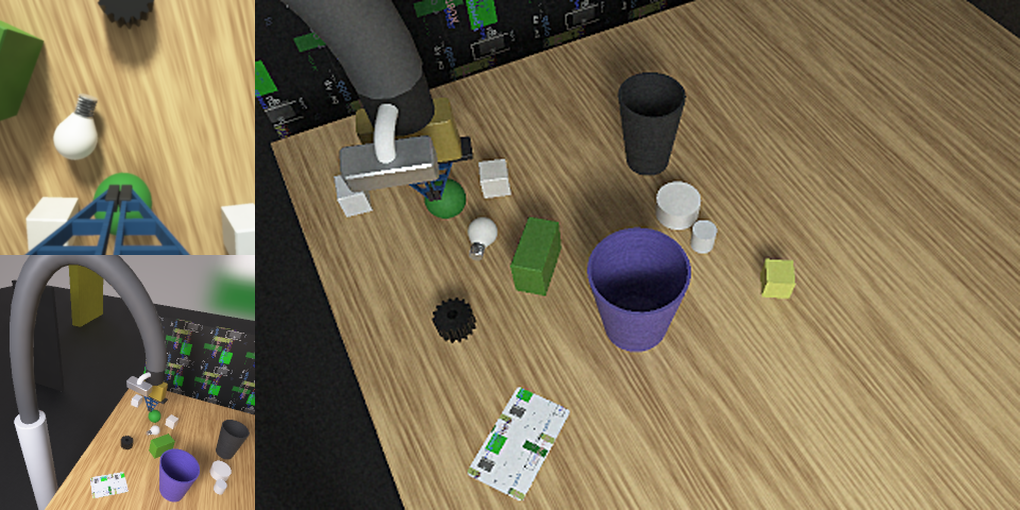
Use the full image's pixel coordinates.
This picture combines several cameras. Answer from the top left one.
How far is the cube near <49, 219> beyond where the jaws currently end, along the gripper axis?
about 3.7 cm
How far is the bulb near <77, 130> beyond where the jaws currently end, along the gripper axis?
about 3.7 cm
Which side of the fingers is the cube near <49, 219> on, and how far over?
5.4 cm to the left
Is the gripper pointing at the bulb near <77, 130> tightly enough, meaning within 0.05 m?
yes
